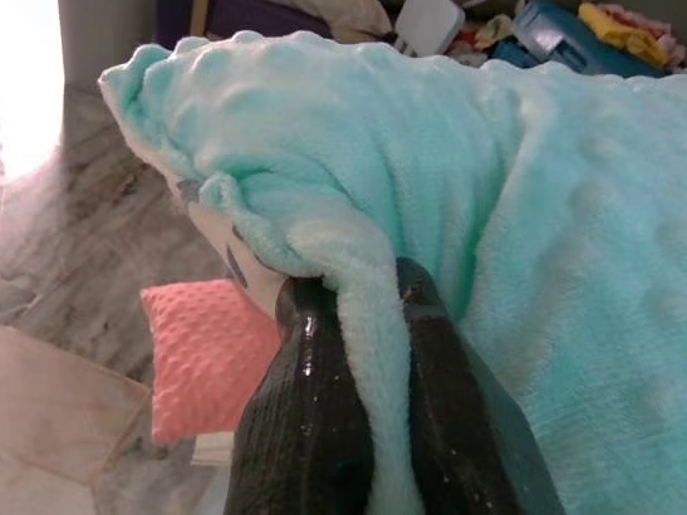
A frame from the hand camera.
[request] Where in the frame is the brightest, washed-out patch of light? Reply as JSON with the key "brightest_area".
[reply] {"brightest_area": "upper left"}
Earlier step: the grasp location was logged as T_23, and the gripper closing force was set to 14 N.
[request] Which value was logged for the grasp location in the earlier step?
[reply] The grasp location was logged as T_23.
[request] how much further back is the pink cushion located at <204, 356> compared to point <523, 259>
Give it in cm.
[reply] Around 57.1 centimeters deeper.
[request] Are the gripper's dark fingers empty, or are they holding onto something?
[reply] They are holding a pinched fold of the aqua fabric between them.
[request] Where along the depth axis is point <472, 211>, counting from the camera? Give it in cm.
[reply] Maybe 11.6 centimeters.
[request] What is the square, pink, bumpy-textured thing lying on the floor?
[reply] It looks like a small pink cushion or pillow with a dotted texture.
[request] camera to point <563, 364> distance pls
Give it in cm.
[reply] 9.2 centimeters, roughly.
